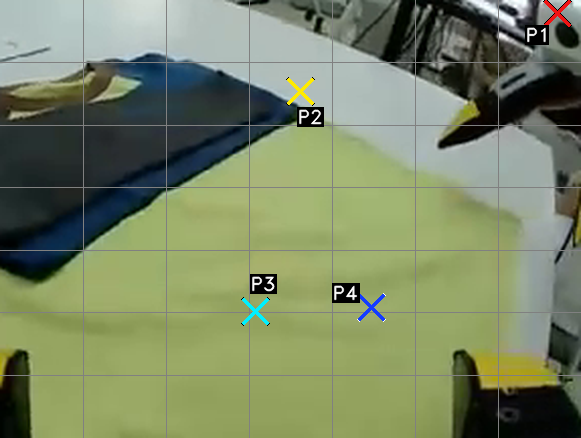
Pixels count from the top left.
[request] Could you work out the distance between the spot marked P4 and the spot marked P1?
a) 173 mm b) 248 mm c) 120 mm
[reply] b
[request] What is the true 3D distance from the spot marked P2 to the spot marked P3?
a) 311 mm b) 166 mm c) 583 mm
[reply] a
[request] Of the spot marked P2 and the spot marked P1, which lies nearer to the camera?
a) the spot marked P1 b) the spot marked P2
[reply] a
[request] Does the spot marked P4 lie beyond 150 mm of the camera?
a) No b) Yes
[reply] b
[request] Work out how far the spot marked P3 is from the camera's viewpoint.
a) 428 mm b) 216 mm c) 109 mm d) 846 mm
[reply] b
